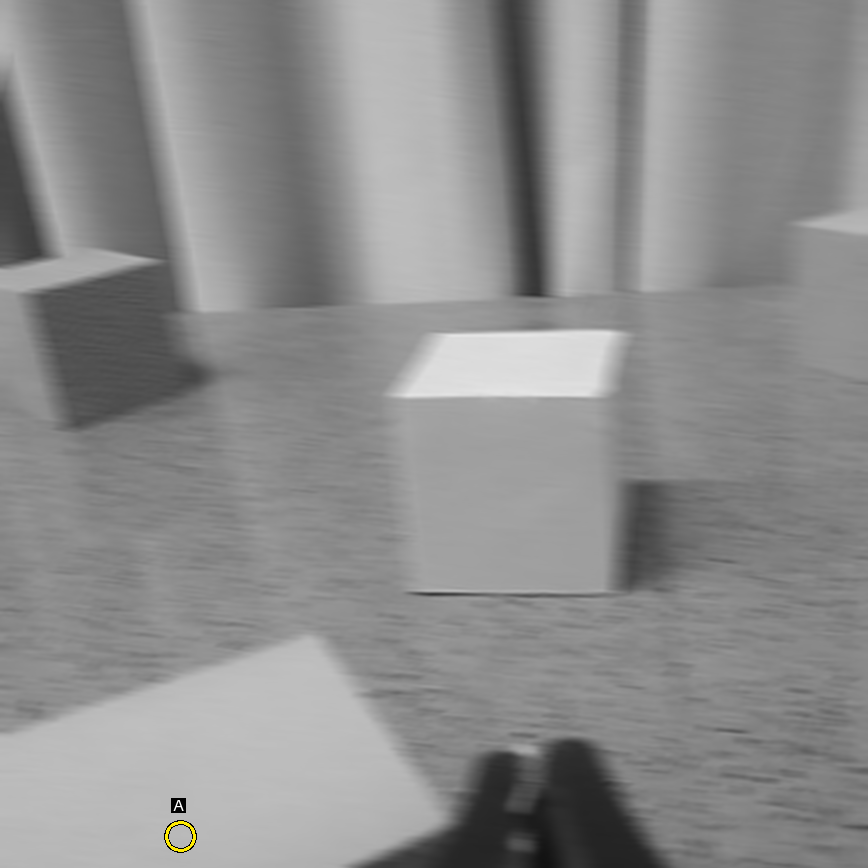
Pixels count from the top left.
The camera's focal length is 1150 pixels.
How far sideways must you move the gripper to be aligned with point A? I need to move sideways to line up with point A, and the move is 0.051 m to the left.
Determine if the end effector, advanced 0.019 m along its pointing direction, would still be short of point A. yes
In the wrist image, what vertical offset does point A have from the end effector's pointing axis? Measured in the wrist cam image, point A's vertical distance from the end effector's aim line is 0.025 m down.
